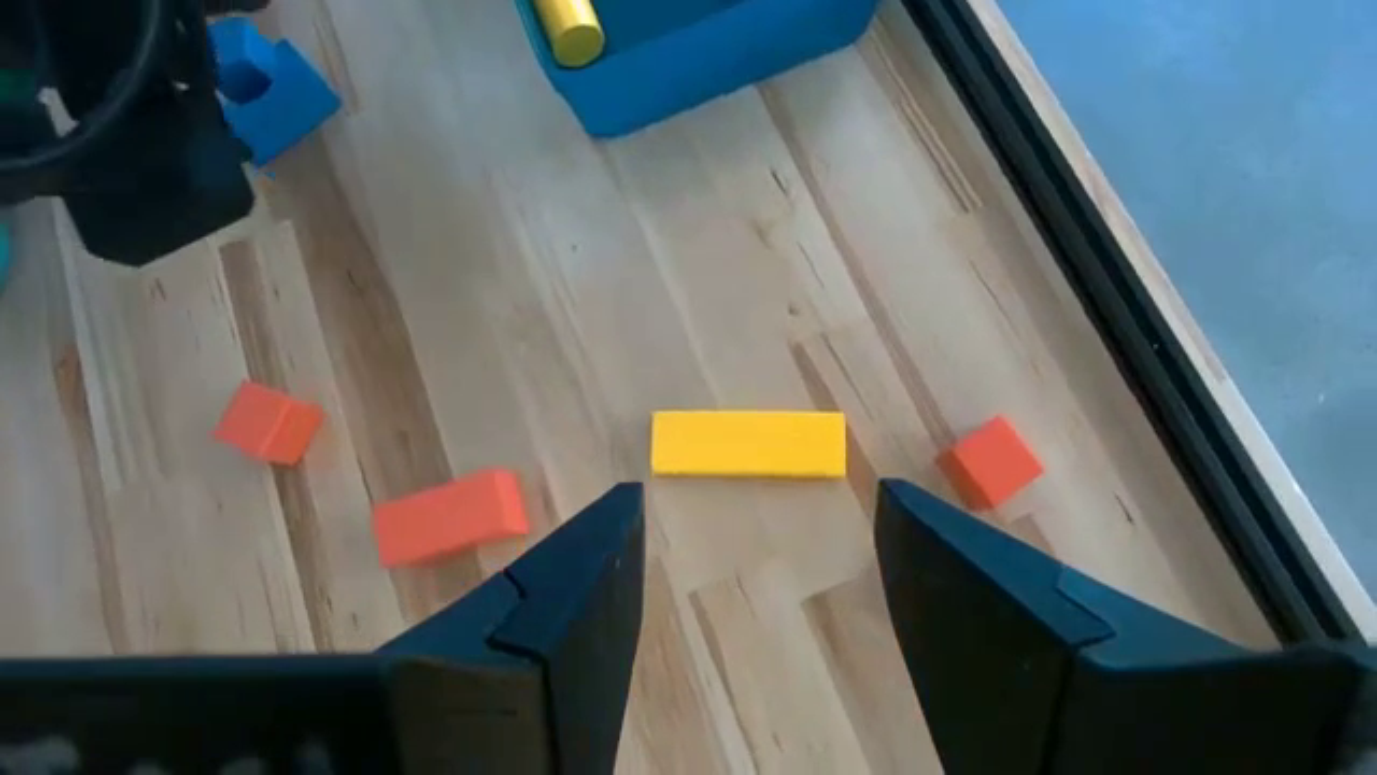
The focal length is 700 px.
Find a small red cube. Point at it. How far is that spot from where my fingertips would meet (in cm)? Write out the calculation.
Where the fingertips would meet: at (769, 507), depth ≈ 10.9 cm
Small red cube: at (990, 461), depth ≈ 30.0 cm
Forward = object depth - fingertip depth = 30.0 - 10.9 = 19.1 cm
Right of the fingertips ≈ 11.4 cm
Down from the fingertips ≈ 1.3 cm
Total distance = √(forward² + right² + down²) = √(19.1² + 11.4² + 1.3²) = 22.3 cm
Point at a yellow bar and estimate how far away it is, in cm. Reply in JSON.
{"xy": [749, 444], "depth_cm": 32.5}
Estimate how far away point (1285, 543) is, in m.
0.297
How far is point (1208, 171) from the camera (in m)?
1.273
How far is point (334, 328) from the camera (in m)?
0.372
